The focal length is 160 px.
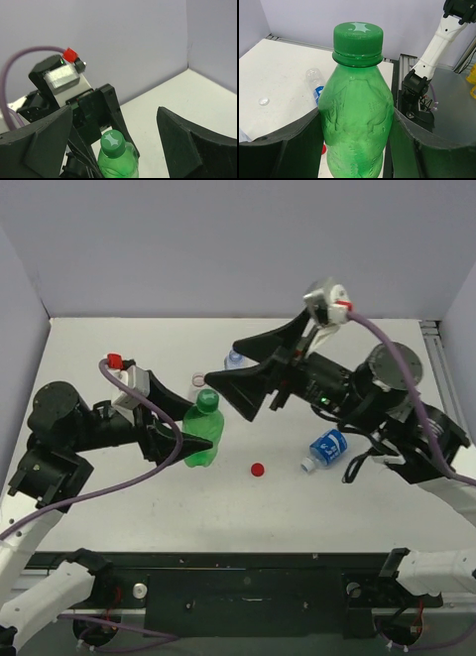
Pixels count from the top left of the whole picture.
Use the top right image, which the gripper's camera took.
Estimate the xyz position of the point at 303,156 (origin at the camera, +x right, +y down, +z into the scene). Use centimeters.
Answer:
(-3.0, 3.7, 8.9)

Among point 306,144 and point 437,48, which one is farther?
point 437,48

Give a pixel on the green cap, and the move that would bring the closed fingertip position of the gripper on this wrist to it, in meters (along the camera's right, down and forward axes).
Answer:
(357,37), offset (0.000, -0.046, -0.063)

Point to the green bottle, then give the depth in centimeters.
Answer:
[355, 92], 9.9 centimeters

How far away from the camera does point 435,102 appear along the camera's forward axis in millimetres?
648

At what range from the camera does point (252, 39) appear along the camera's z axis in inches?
31.92

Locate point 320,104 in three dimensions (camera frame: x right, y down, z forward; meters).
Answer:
(-0.027, 0.011, 0.119)

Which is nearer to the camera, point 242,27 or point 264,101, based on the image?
point 264,101

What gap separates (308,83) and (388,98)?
1.930 feet

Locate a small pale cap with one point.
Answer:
(264, 101)

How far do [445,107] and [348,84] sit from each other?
2.151ft

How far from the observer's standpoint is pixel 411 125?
0.096m

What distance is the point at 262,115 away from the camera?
55.8cm

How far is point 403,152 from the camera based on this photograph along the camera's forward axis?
3.44 inches

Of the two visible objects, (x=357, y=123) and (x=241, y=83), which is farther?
(x=241, y=83)

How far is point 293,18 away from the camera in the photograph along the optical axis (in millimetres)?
834

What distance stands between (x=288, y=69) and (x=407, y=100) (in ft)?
1.726

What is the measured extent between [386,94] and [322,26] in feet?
2.680

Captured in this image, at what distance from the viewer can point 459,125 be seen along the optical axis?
0.585 metres

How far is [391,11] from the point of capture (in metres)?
0.707
